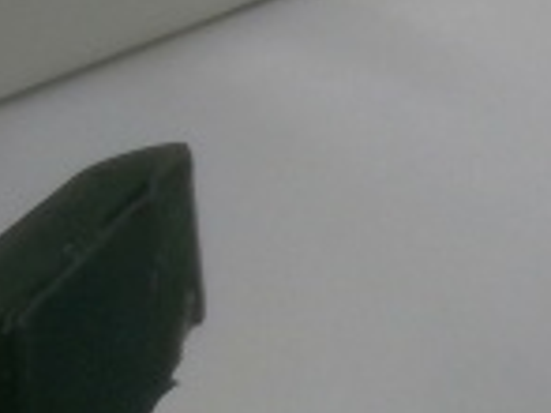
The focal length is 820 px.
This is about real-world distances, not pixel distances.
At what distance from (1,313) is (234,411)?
0.577ft

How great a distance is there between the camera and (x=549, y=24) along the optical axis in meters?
0.356

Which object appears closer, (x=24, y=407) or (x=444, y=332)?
(x=24, y=407)

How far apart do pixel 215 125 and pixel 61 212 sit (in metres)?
0.265

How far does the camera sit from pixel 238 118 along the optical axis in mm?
346

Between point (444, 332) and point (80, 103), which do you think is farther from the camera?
point (80, 103)

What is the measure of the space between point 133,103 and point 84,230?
0.298 meters

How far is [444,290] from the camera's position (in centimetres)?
25.1

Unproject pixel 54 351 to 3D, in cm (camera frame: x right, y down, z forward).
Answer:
(-1.7, 1.1, 7.2)

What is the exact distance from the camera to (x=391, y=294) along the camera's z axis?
0.839ft

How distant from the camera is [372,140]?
31.6cm

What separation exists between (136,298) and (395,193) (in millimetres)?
214

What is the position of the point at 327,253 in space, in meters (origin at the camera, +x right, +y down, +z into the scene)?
(0.018, 0.015, 0.275)

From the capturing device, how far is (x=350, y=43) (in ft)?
1.237

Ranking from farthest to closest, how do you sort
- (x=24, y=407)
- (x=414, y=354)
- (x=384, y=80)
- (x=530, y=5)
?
1. (x=530, y=5)
2. (x=384, y=80)
3. (x=414, y=354)
4. (x=24, y=407)

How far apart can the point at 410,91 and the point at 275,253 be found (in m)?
0.100

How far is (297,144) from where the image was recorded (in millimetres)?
324

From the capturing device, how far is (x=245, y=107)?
1.152 ft

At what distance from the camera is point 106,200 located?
0.277ft

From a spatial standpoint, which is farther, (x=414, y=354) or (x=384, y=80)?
(x=384, y=80)

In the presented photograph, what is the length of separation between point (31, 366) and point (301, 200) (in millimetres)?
231

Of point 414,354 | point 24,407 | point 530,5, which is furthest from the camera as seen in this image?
point 530,5

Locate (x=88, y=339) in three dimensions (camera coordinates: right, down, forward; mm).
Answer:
(-15, 11, 77)
